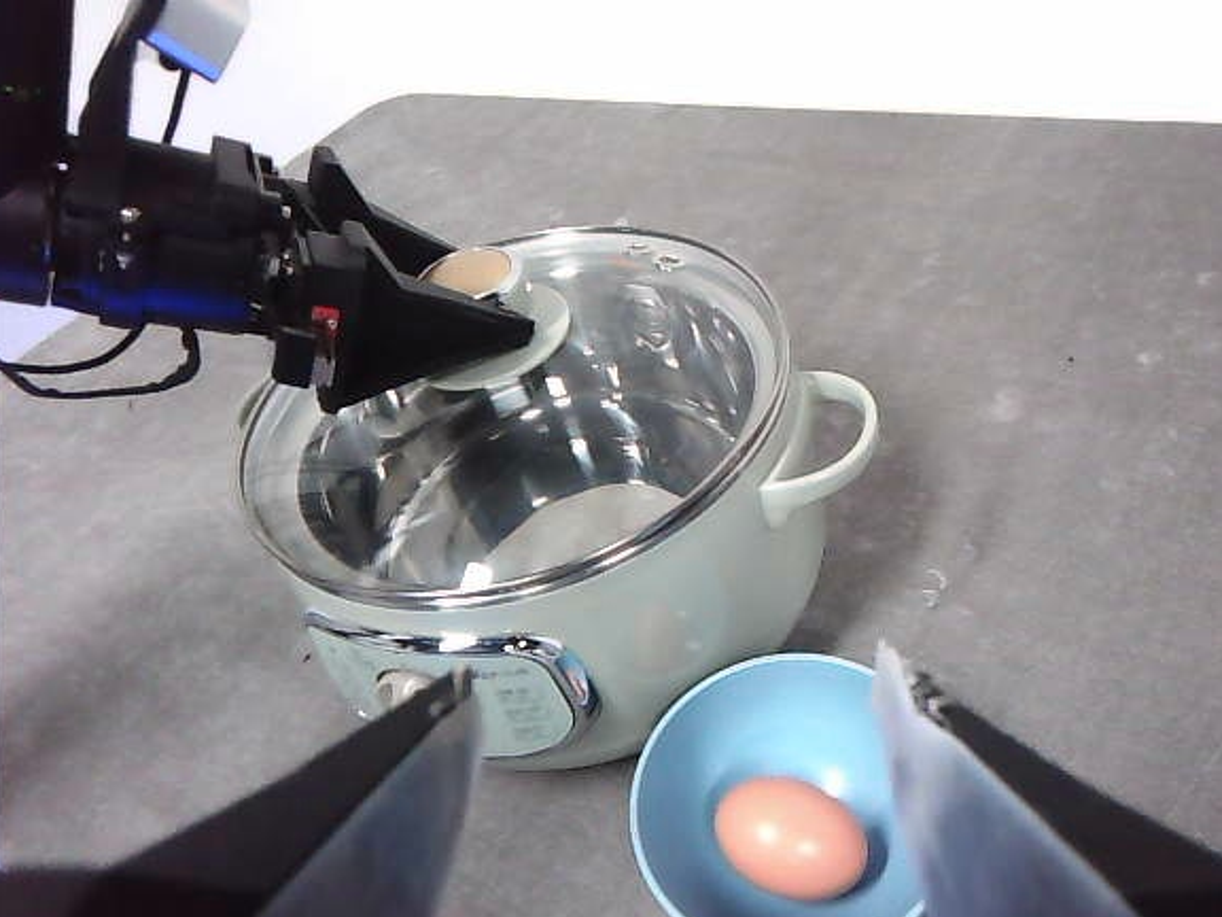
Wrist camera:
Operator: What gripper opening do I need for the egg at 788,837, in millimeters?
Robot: 41 mm.
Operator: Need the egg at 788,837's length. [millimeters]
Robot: 58 mm.
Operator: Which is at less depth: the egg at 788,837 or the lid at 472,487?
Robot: The egg.
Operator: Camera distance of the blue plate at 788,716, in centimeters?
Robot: 39.7 cm.
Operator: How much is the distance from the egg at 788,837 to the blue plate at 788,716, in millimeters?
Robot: 55 mm.
